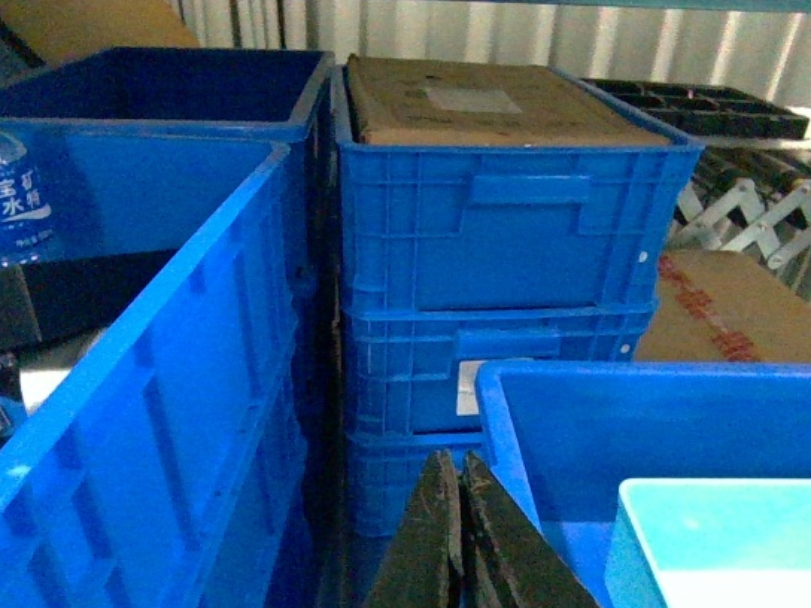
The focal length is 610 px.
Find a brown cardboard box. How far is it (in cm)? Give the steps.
Position in the image: (419, 103)
Edge pixels: (352, 100), (610, 109)
Span in the image = √((610 - 352)² + (109 - 100)²) = 258 px
Actual span ≈ 29.0 cm
Depth = focal length · actual span / span in the image = 610 · 29.0 / 258 = 68.6 cm
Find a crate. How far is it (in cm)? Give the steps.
Position in the image: (449, 227)
Edge pixels: (342, 190), (680, 190)
Span in the image = 680 - 342 = 338 px
Actual span ≈ 31.0 cm
Depth = focal length · actual span / span in the image = 610 · 31.0 / 338 = 55.9 cm
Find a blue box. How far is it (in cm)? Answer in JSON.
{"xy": [61, 570], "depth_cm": 20.4}
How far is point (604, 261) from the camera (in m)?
0.583
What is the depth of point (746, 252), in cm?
114.0
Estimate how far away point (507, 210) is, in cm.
54.0
